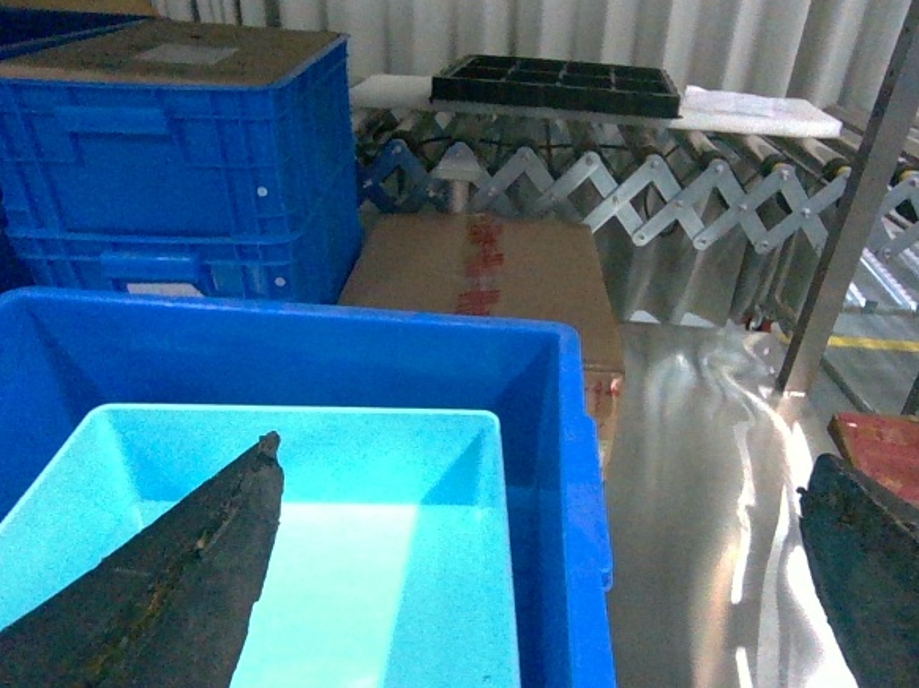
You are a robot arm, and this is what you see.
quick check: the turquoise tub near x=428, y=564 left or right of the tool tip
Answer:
Left, judging by the image.
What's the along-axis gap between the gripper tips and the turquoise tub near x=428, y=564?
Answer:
That'd be 260 mm.
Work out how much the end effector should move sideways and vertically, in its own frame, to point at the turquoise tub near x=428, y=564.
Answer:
Go 54 mm left and 343 mm down.
